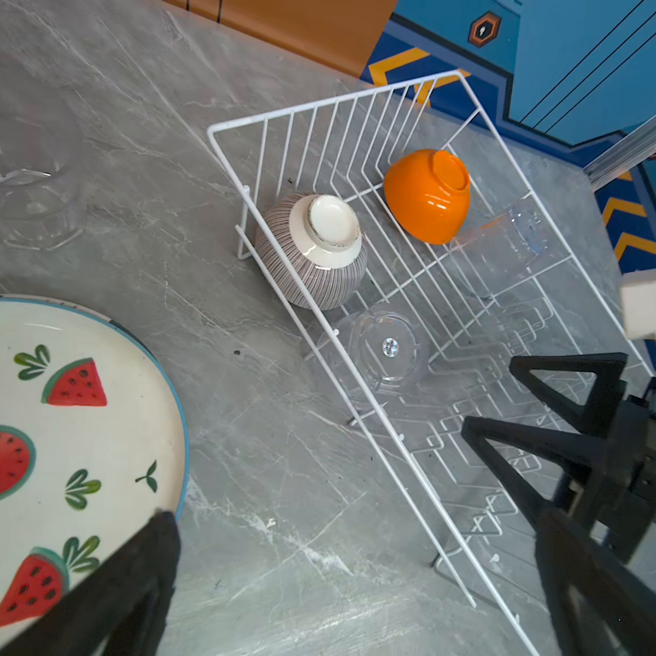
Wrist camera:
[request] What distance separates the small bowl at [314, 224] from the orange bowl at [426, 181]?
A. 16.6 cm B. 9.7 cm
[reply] A. 16.6 cm
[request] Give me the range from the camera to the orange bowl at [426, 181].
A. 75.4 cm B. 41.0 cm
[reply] B. 41.0 cm
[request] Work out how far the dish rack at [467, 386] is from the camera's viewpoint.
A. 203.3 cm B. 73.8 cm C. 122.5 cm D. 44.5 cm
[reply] D. 44.5 cm
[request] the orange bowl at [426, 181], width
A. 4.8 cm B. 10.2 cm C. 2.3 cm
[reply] B. 10.2 cm
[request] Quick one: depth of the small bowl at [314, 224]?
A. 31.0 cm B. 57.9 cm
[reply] A. 31.0 cm
